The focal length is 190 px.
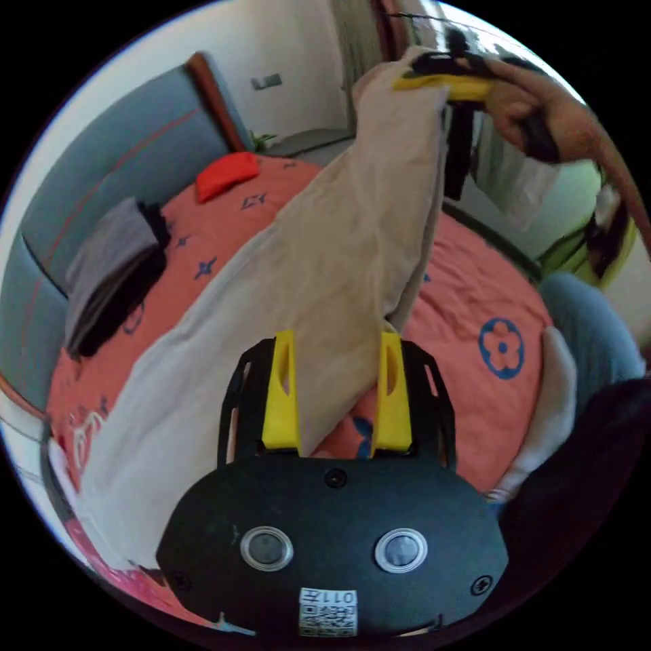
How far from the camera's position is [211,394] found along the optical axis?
156mm

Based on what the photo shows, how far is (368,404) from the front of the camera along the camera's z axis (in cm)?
13.9
